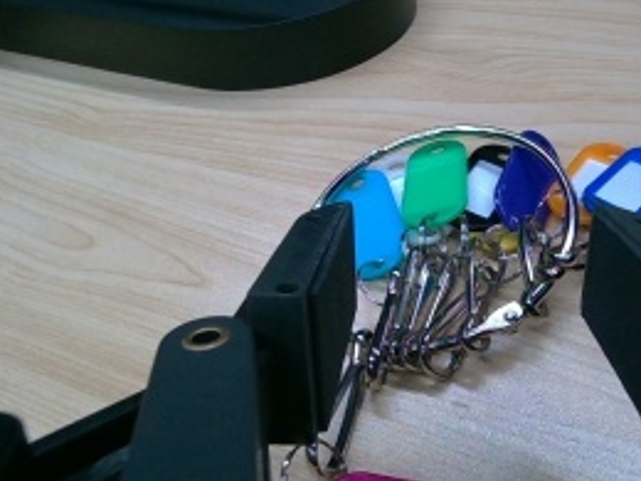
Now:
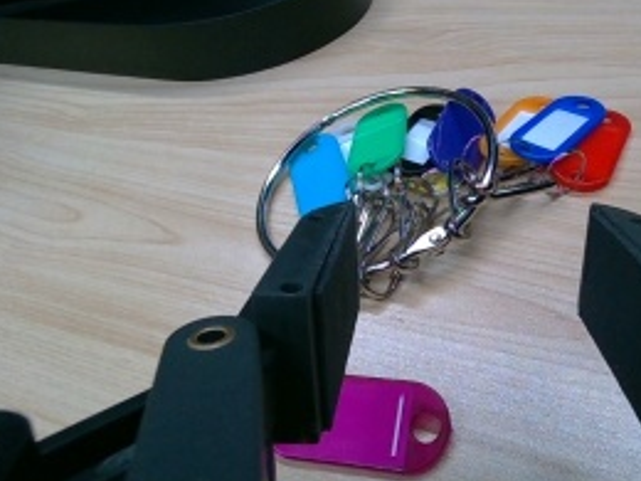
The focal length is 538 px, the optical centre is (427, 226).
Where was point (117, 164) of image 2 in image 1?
[135, 182]
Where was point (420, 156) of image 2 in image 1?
[484, 208]
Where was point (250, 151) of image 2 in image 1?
[285, 180]
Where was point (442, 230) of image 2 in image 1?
[518, 307]
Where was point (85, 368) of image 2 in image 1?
hidden
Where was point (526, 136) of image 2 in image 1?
[600, 193]
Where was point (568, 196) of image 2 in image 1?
out of view
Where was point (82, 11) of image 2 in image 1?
out of view
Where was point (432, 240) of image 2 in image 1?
[508, 318]
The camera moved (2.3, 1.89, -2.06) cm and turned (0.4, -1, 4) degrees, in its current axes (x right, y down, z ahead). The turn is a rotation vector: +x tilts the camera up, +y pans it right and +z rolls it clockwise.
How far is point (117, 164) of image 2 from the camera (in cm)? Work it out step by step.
Match in image 1: (135, 182)
Lens distortion: small
Corrected for the turn = (135, 182) rotated by (-0.4, 1, -4) degrees = (145, 206)
Disparity in y = 206 - 164 = 42 px
Pixels from centre = 206 - 226 = -20 px
Depth = (focal length × move down - pixels from centre × move ahead) / disparity = (538 × 1.89 - (-20) × (-2.06)) / 42 = (1016.82 - 41.2) / 42 = 975.62 / 42 = 23.2 cm
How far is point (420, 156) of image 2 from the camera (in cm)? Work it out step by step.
Match in image 1: (484, 208)
Lens distortion: small
Corrected for the turn = (484, 208) rotated by (-0.4, 1, -4) degrees = (492, 207)
Disparity in x = 492 - 420 = 72 px
Pixels from centre = 492 - 427 = 65 px
Depth = (focal length × move right - pixels from centre × move ahead) / disparity = (538 × 2.3 - 65 × (-2.06)) / 72 = (1237.4 - (-133.9)) / 72 = 1371.3 / 72 = 19.0 cm
